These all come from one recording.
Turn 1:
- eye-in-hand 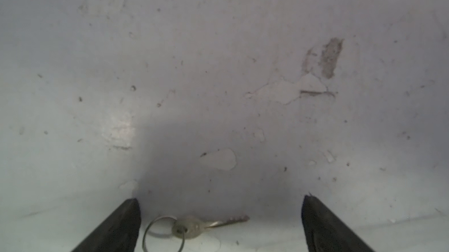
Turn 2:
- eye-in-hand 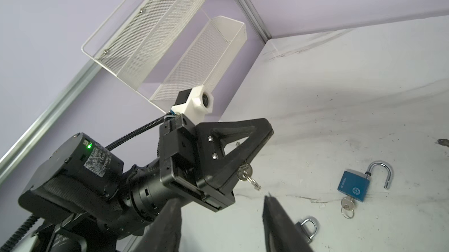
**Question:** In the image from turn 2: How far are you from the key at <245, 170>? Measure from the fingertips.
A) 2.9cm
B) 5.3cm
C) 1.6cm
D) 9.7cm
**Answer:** D)

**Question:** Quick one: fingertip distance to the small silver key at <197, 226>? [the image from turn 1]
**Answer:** 1.9cm.

